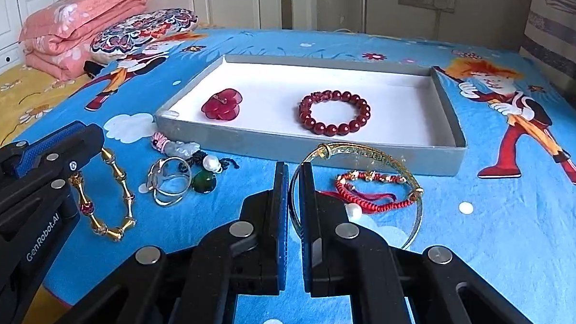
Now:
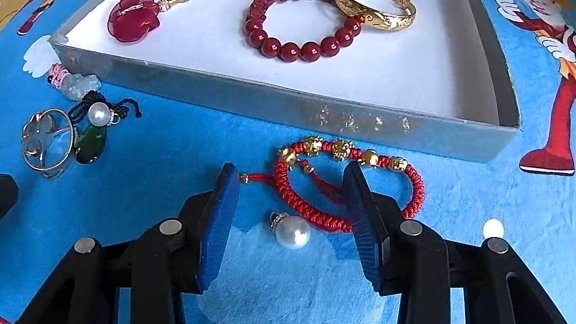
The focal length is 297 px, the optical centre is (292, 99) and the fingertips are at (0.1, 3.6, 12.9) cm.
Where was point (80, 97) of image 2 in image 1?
[188, 155]
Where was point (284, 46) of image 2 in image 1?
[327, 127]
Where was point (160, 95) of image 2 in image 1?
[248, 156]
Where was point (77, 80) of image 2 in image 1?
[180, 144]
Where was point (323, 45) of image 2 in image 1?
[350, 125]
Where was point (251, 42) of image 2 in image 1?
[306, 126]
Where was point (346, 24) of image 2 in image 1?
[361, 113]
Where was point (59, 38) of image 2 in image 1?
[162, 114]
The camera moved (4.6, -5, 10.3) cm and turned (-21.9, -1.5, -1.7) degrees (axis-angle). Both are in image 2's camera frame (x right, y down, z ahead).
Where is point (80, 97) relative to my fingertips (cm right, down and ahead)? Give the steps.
In image 1: (188, 155)
Lens distortion: too large to triangulate
Depth by eye ≈ 15.4 cm
Right of the camera ≈ -13.5 cm
Down from the camera ≈ -0.1 cm
Offset = (right, down, depth) - fingertips = (-13.5, -0.1, 15.4) - (0.1, 3.6, 12.9) = (-13.6, -3.7, 2.5) cm
Between the fingers? no
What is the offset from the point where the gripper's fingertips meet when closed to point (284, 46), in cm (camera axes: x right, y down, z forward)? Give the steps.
In image 1: (327, 127)
Lens distortion: small
Corrected for the turn = (327, 127) rotated by (21.9, 1.5, 1.7) degrees = (337, 12)
Parallax in x = 337 - 284 = 53 px
Pixels from centre = 337 - 292 = 45 px
Depth = (focal length · move right - pixels from centre · move ahead) / parallax = (297 · 4.6 - 45 · 10.3) / 53 = (1366.2 - 463.5) / 53 = 902.7 / 53 = 17.0 cm
Right of the camera = (x - centre x) · depth / focal length = (284 - 292) · 17.0 / 297 = -0.5 cm
Down from the camera = (y - centre y) · depth / focal length = (46 - 99) · 17.0 / 297 = -3.0 cm
Offset = (right, down, depth) - fingertips = (-0.5, -3.0, 17.0) - (0.1, 3.6, 12.9) = (-0.6, -6.6, 4.1) cm
Between the fingers? no
